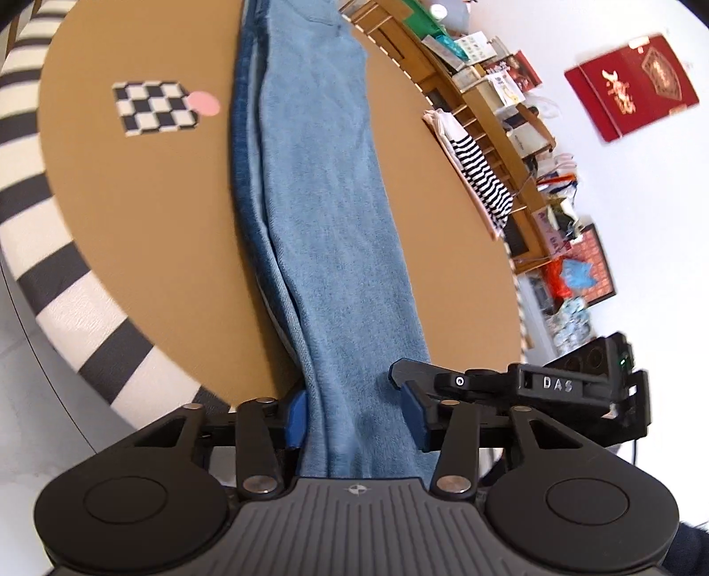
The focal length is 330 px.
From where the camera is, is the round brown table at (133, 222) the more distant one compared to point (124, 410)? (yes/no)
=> Yes.
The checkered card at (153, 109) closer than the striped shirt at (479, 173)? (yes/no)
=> Yes.
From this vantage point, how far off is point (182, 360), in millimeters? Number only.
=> 118
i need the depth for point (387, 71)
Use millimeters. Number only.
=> 548
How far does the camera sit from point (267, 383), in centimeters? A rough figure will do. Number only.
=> 15
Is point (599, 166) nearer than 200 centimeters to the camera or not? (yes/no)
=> Yes.
